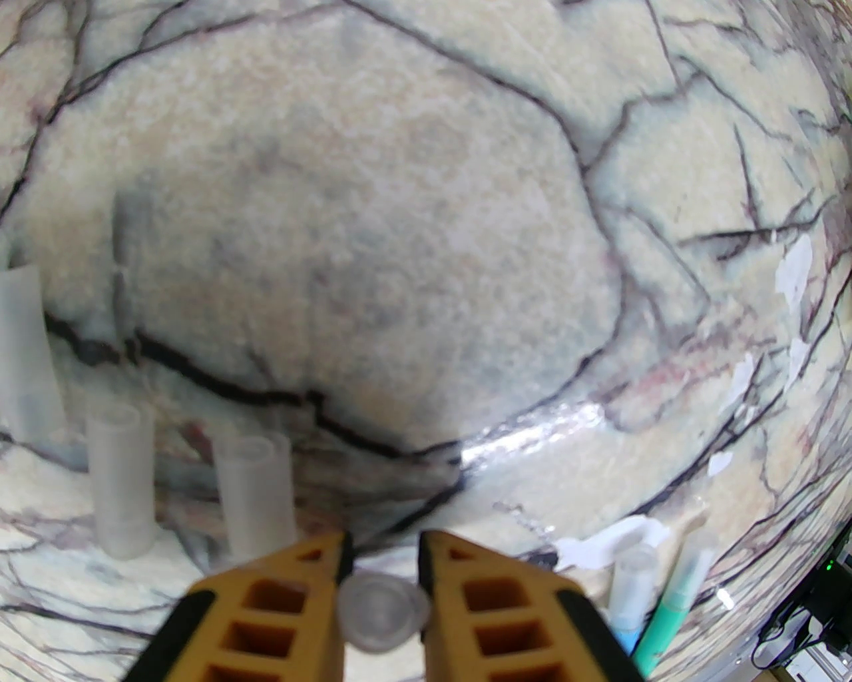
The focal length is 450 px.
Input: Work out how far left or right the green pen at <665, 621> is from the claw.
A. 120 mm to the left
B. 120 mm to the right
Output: B. 120 mm to the right
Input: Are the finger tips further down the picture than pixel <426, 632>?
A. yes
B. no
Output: B. no
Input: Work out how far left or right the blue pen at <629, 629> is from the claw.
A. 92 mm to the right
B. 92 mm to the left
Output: A. 92 mm to the right
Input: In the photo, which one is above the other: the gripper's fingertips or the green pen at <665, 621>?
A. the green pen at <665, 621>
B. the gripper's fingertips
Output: B. the gripper's fingertips
